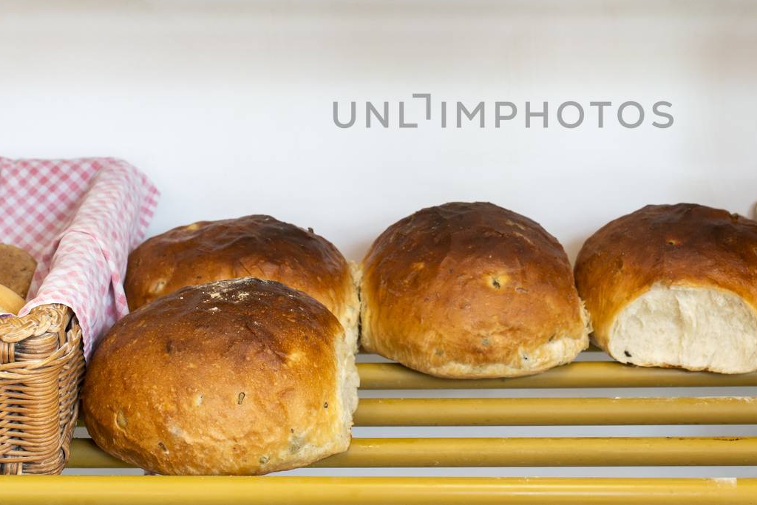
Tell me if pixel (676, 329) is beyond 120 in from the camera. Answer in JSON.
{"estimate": false}
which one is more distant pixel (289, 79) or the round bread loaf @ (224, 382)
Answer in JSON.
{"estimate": "pixel (289, 79)"}
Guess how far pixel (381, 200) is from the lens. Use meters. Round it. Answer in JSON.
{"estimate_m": 1.55}
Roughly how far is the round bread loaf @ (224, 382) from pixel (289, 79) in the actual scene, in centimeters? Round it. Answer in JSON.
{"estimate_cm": 41}
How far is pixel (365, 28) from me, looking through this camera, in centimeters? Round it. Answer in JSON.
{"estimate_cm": 151}
